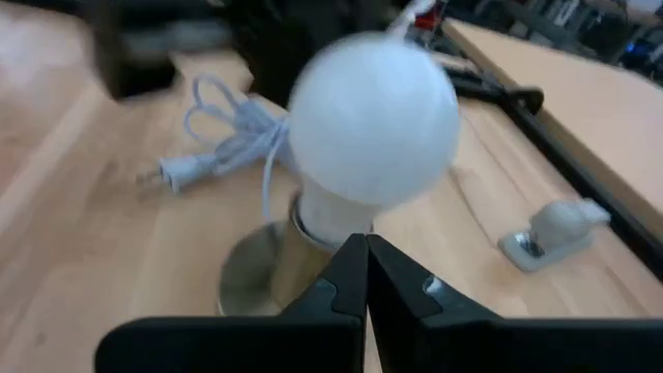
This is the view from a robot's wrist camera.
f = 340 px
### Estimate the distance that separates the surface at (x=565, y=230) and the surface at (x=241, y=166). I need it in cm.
26.1

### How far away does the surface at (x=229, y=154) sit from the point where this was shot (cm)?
26.4

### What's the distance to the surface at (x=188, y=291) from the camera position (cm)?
18.6

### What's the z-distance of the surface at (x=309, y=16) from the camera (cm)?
15.0

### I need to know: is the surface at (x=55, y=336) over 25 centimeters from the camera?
No

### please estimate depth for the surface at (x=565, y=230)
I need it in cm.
25.8

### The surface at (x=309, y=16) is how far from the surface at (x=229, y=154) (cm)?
14.4

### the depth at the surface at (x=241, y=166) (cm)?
27.0

